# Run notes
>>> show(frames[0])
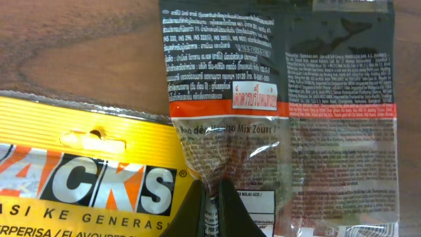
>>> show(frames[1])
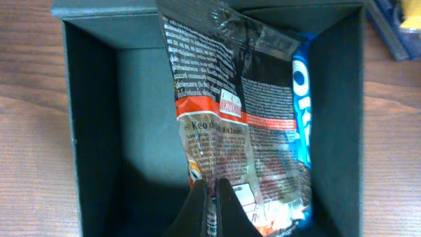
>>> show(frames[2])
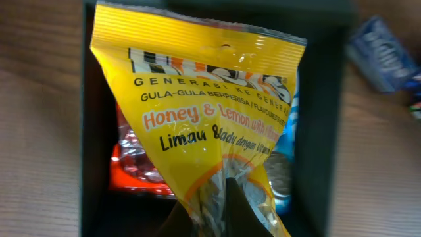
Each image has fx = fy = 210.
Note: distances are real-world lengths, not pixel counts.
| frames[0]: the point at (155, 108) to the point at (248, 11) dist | 7cm |
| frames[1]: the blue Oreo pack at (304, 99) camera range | 17cm |
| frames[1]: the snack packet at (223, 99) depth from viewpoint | 12cm |
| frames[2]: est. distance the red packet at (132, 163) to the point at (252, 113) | 13cm |
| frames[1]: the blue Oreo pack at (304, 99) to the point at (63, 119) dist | 23cm |
